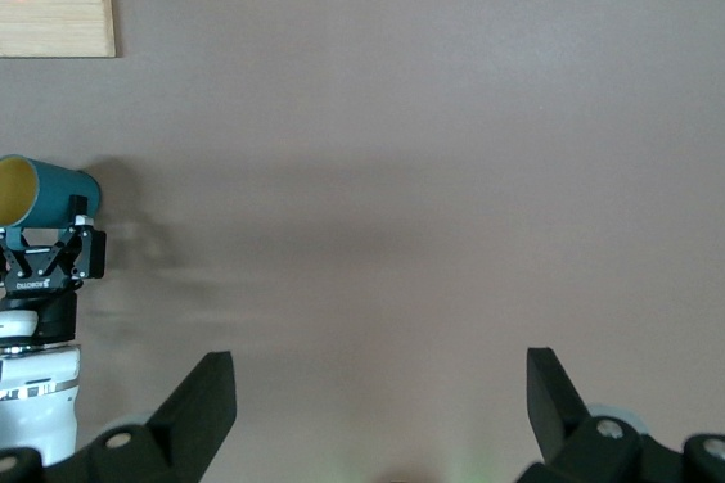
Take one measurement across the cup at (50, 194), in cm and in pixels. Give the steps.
Actual size ≈ 7.4 cm
Edges: (50, 163), (50, 228)
Apparent size = 228 - 163 = 65 px
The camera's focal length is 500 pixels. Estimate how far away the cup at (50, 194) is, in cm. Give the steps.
Depth = focal length * actual size / apparent size = 500 * 7.4 / 65 = 56.9 cm
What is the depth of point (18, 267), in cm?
51.7
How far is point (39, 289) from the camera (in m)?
0.517
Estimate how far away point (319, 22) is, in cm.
60.9
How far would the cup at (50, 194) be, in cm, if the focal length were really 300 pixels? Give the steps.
Depth = focal length * actual size / apparent size = 300 * 7.4 / 65 = 34.2 cm
